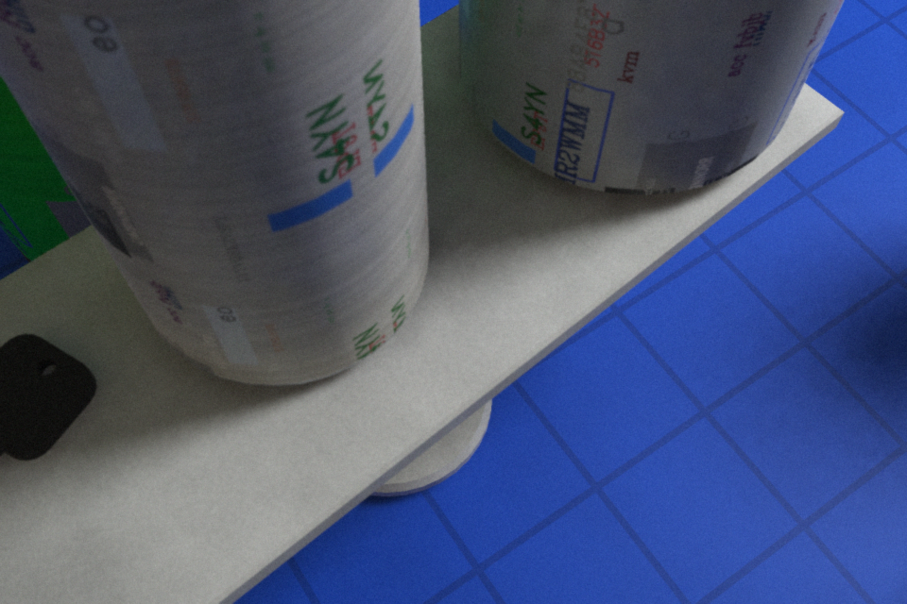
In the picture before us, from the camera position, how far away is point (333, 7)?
118 millimetres

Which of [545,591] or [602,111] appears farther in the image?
[545,591]

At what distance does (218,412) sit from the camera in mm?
199

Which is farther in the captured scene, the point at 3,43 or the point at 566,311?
the point at 566,311

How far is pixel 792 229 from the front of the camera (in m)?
0.336

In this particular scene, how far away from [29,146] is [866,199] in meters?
0.281

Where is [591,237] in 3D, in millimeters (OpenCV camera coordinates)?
(33, -15, 220)

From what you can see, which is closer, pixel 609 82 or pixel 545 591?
pixel 609 82

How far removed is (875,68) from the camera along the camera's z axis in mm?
373

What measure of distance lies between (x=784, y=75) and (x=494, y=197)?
0.071 metres

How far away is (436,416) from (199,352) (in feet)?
0.167

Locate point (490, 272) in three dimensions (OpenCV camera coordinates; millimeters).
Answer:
(9, -7, 216)

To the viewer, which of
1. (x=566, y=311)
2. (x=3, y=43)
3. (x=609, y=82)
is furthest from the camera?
(x=566, y=311)

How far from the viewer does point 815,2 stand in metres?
0.177

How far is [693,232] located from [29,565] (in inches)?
6.41

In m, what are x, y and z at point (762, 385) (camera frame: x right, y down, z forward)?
(0.102, 0.028, 0.306)

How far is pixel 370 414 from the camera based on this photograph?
198 millimetres

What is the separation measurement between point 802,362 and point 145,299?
22.0 cm

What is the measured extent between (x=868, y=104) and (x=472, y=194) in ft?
0.709

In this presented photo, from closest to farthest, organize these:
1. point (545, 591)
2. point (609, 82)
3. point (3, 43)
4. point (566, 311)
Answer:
point (3, 43) → point (609, 82) → point (566, 311) → point (545, 591)

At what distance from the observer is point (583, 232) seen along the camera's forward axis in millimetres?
221

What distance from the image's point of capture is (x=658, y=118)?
0.195 metres

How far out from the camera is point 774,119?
0.212 m
